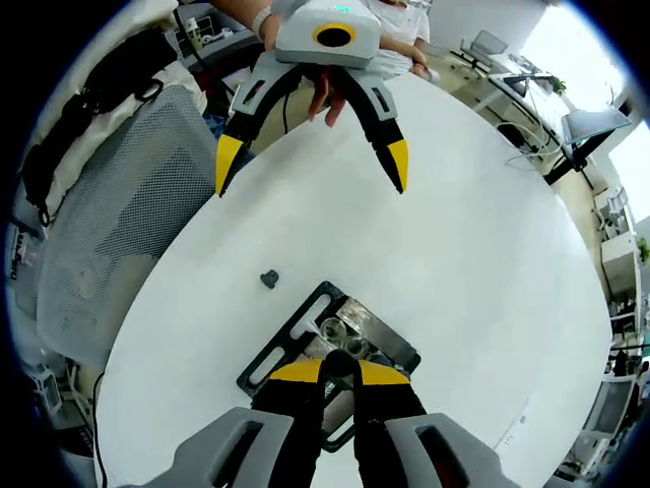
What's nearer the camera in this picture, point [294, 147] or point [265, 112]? Closer: point [265, 112]
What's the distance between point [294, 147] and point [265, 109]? Somewhere around 0.135 metres.
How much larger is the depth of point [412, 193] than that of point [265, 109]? Depth difference is 0.121 metres.
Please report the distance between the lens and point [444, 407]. I'd say 0.193 metres.
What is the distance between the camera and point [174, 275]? I'd say 0.218 metres.
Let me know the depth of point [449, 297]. Approximately 0.229 metres.
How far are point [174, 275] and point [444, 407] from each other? About 0.377 metres, straight-line.
